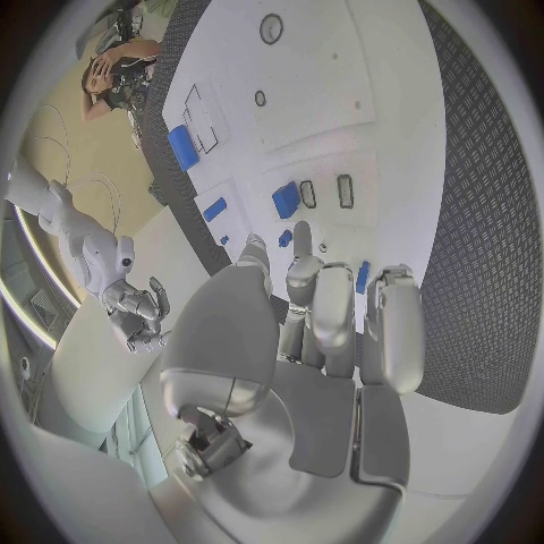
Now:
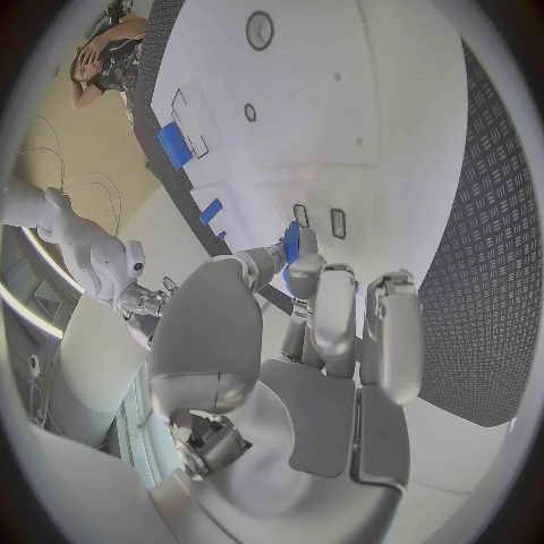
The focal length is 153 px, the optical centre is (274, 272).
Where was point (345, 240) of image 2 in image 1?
[352, 210]
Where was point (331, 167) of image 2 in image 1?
[334, 136]
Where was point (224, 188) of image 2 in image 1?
[230, 184]
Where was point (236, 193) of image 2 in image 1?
[241, 189]
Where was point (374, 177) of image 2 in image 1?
[374, 137]
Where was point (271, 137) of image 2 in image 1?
[279, 118]
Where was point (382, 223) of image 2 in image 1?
[387, 184]
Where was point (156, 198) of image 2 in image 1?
[159, 220]
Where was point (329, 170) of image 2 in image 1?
[333, 140]
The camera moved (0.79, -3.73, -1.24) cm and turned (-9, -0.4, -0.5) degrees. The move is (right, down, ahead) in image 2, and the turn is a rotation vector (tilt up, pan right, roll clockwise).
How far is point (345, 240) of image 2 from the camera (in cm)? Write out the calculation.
In image 1: (352, 210)
Lens distortion: too large to triangulate
Estimated depth ≈ 12.3 cm
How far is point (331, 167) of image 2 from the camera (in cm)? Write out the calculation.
In image 1: (334, 136)
Lens distortion: too large to triangulate
Estimated depth ≈ 9.2 cm
